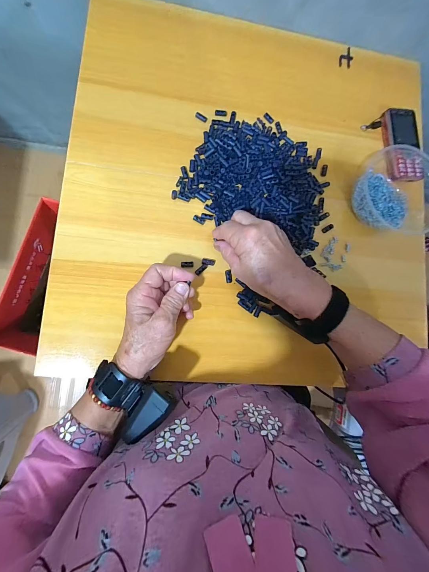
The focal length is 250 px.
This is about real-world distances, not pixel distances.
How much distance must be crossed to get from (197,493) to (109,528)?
2.68 inches

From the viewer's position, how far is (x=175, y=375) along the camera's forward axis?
36.8cm

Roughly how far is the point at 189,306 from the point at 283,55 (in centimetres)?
45.8

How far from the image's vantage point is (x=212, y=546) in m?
0.182

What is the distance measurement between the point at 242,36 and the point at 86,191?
0.373 m

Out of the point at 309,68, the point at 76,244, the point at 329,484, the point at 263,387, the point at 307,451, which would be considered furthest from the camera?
the point at 309,68

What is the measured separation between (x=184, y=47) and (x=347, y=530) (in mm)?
615

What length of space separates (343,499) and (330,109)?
21.26 inches

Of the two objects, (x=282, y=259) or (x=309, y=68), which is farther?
(x=309, y=68)

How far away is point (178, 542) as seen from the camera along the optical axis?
0.594 feet

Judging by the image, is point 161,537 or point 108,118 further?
point 108,118

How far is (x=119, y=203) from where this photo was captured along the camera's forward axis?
0.346 meters

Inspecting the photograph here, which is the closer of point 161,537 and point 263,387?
point 161,537

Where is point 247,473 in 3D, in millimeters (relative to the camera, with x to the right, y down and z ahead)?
(29, 169, 241)

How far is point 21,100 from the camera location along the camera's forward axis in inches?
22.98

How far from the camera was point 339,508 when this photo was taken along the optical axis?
0.694 feet

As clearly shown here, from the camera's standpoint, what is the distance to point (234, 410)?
311mm

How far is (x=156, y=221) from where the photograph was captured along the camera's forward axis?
0.358 meters

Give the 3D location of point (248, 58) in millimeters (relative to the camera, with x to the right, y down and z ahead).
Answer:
(56, -384, 397)

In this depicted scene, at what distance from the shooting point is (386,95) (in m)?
0.446

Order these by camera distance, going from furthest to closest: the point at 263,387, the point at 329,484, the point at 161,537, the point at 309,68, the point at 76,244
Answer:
the point at 309,68 > the point at 263,387 > the point at 76,244 > the point at 329,484 > the point at 161,537

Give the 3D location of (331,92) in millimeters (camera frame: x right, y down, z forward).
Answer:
(206, -348, 436)

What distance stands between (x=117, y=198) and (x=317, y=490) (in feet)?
1.290
